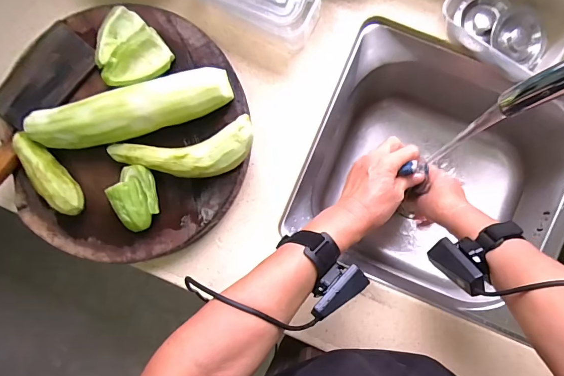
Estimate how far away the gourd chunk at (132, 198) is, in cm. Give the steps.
Edges: (134, 165), (134, 232)
Physical size ≈ 9.4 cm
Size in the image = 232 − 165 = 67 px
Focal length ≈ 360 px
Distance = focal length × physical size ÷ size in the image = 360 × 9.4 ÷ 67 = 50.5 cm
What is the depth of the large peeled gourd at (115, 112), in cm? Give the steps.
Edges: (30, 139), (229, 85)
Physical size ≈ 27.7 cm
Size in the image = √((229 − 30)² + (139 − 85)²) = 206 px
Distance = focal length × physical size ÷ size in the image = 360 × 27.7 ÷ 206 = 48.4 cm
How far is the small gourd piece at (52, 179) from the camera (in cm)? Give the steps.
Edges: (12, 138), (81, 212)
Physical size ≈ 14.2 cm
Size in the image = √((81 − 12)² + (212 − 138)²) = 101 px
Distance = focal length × physical size ÷ size in the image = 360 × 14.2 ÷ 101 = 50.6 cm
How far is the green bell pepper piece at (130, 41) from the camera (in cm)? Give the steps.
Edges: (123, 5), (123, 86)
Physical size ≈ 11.3 cm
Size in the image = 86 − 5 = 81 px
Distance = focal length × physical size ÷ size in the image = 360 × 11.3 ÷ 81 = 50.2 cm
